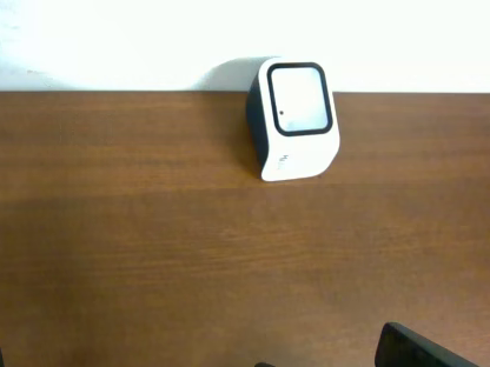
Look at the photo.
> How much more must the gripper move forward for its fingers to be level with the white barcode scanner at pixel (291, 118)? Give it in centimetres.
37.4
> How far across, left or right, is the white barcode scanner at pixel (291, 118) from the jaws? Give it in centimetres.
right by 11.3
